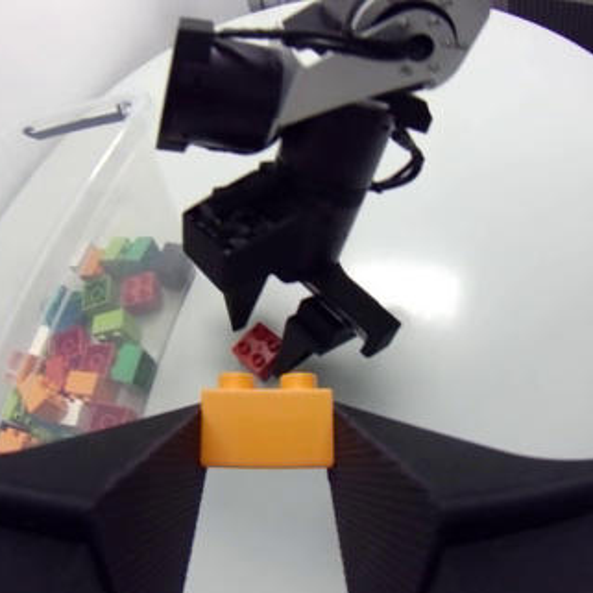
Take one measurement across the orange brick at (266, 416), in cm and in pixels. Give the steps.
Real size ≈ 1.9 cm
Edges: (266, 388), (266, 468)
Apparent size = 468 - 388 = 80 px
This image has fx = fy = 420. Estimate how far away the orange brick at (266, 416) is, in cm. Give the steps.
Distance = focal length · real size / apparent size = 420 · 1.9 / 80 = 10.0 cm
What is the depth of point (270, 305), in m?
0.35
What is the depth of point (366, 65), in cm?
15.7
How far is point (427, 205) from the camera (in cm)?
37.3
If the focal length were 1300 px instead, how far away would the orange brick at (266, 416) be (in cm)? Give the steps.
Distance = focal length · real size / apparent size = 1300 · 1.9 / 80 = 30.9 cm
